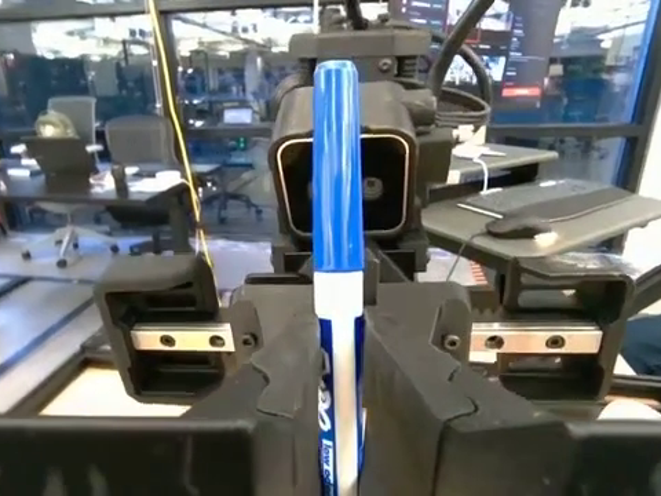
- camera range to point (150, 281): 0.17 meters
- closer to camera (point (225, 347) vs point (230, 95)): point (225, 347)
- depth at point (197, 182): 2.22 meters
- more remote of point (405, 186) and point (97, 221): point (97, 221)
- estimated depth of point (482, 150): 1.36 meters
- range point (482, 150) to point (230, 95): 2.49 meters
